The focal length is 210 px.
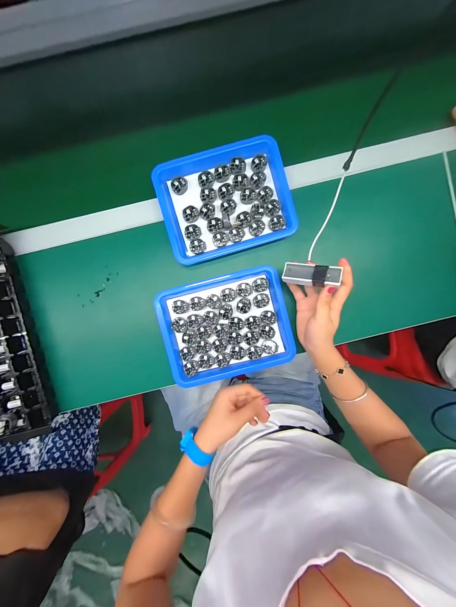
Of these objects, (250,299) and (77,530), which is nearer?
(250,299)

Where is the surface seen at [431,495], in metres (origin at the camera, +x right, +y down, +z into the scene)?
(0.196, 0.186, 0.204)

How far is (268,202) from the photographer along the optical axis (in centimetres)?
37.0

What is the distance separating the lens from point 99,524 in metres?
1.04

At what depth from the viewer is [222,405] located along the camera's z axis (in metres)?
0.32

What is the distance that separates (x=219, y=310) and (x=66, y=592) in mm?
1733

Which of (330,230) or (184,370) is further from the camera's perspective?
(330,230)

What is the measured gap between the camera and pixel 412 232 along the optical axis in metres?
0.45

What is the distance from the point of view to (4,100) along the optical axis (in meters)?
0.78

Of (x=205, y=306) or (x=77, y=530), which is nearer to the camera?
(x=205, y=306)

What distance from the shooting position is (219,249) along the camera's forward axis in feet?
1.25

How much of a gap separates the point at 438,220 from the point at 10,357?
2.680ft

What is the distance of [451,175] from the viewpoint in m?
0.38

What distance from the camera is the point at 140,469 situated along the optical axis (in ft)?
3.57

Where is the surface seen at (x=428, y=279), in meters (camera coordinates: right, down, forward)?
(0.427, -0.050, 0.451)

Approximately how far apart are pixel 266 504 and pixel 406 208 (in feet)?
1.91

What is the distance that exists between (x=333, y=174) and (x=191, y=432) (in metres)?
0.48

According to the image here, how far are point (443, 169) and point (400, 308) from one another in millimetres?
291

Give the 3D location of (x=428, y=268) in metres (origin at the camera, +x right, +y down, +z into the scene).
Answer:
(0.419, -0.074, 0.443)

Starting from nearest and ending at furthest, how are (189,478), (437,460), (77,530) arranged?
1. (437,460)
2. (189,478)
3. (77,530)

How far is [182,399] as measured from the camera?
469mm

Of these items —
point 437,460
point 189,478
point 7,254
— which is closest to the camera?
point 437,460

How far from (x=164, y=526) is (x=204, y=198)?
0.49m
